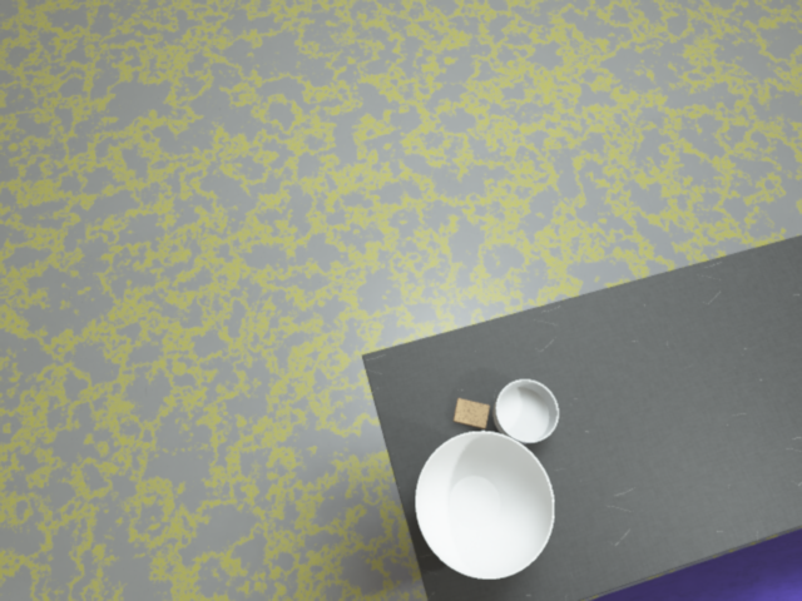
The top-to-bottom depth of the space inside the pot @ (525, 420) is 5 centimetres.
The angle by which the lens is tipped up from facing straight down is 20°.
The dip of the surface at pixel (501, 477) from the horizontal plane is 37°.
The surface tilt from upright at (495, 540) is 50°.
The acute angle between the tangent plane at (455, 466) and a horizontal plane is 41°.
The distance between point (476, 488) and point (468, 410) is 15 centimetres.
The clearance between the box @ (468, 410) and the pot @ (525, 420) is 1 centimetre.
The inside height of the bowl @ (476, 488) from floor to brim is 12 centimetres.
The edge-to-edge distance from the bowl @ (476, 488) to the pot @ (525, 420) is 3 centimetres.
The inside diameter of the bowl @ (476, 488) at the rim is 23 centimetres.
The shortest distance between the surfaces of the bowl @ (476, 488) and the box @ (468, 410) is 5 centimetres.
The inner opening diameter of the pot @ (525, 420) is 12 centimetres.
